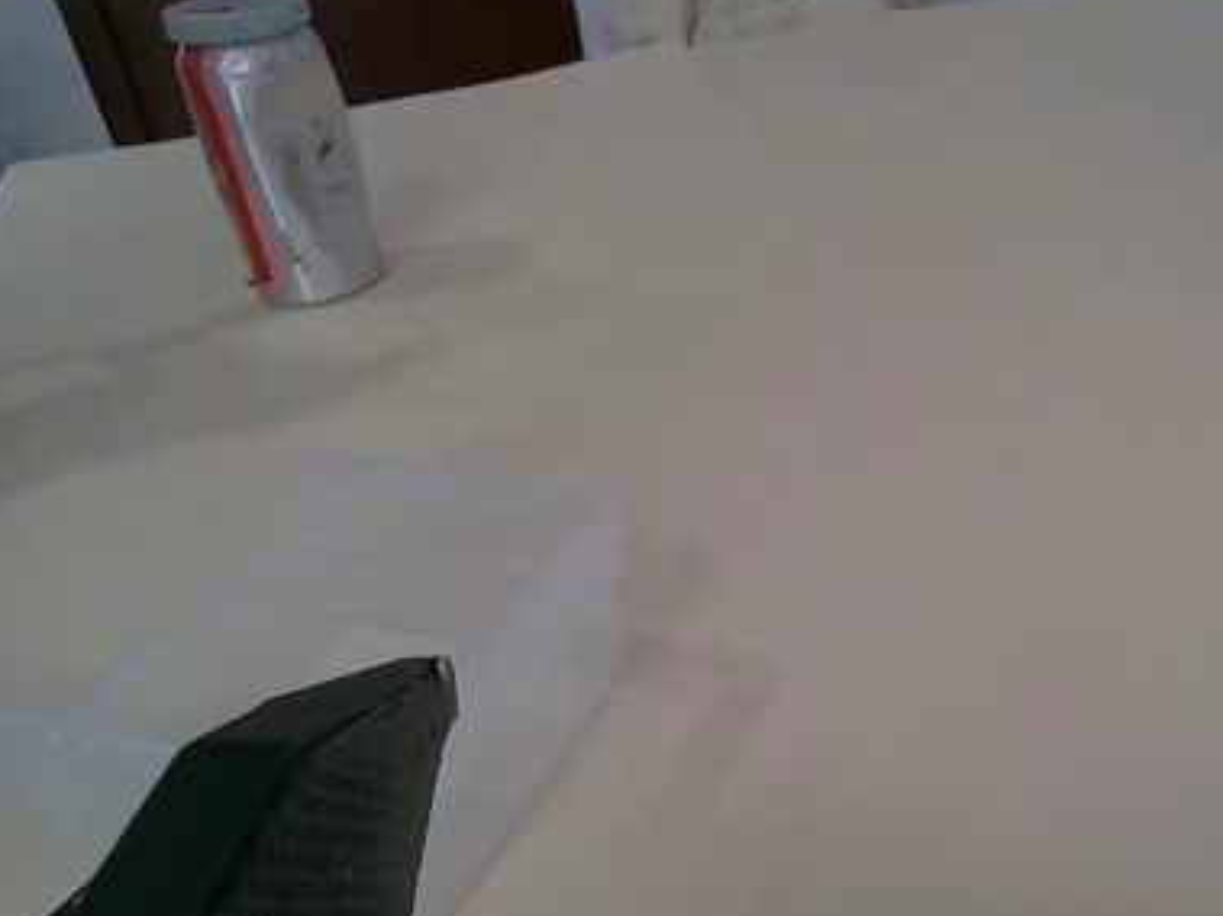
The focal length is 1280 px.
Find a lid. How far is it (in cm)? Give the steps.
Position in the image: (240, 14)
Edge pixels: (162, 16), (308, 16)
Size in pixels = 308 - 162 = 146 px
Actual size ≈ 5.1 cm
Distance from the camera = focal length · actual size / size in pixels = 1280 · 5.1 / 146 = 44.7 cm
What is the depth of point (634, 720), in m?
0.295
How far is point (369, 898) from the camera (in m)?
0.083
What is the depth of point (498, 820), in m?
0.266
